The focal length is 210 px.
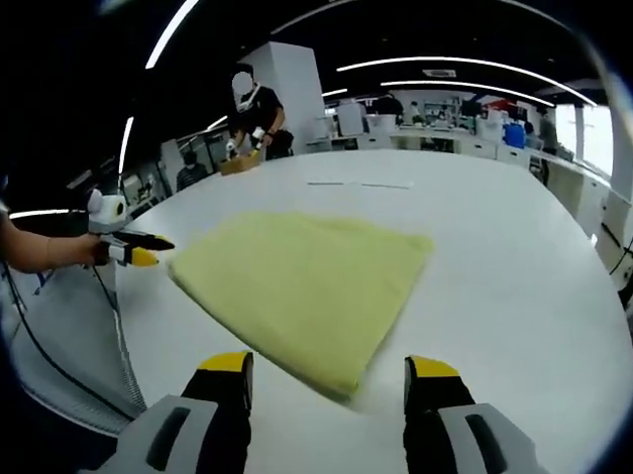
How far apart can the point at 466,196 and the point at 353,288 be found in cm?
35.0

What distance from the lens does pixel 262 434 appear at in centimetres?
9.3

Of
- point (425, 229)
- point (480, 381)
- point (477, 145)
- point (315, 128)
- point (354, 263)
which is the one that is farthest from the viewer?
point (315, 128)

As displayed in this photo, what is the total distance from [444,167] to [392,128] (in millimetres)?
2060

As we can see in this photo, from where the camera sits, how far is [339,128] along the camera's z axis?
8.299 ft

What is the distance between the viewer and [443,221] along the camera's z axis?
28.9cm

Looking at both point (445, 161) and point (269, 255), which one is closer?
point (269, 255)

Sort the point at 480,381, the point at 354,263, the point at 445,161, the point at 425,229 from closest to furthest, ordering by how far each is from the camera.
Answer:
the point at 480,381
the point at 354,263
the point at 425,229
the point at 445,161

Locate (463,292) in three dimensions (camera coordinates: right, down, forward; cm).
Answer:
(13.6, 4.9, 15.9)

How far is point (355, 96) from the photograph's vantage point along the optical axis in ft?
16.315

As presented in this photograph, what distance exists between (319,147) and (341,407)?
3.289m

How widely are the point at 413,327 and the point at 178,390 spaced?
0.707 ft

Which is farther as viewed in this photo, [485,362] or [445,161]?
[445,161]

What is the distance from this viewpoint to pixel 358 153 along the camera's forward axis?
96.2cm

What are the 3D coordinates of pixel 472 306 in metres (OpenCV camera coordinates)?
(0.135, 0.057, 0.141)

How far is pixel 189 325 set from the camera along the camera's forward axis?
198mm

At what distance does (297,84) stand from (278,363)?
3.562m

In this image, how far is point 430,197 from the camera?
1.251 ft

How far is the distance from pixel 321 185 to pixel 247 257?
35.0 centimetres

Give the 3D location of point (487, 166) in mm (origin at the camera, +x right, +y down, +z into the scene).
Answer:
(614, -276, 570)

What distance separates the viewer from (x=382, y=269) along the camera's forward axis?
0.703 ft

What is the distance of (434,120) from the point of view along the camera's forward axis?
14.046ft

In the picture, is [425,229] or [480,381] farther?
[425,229]
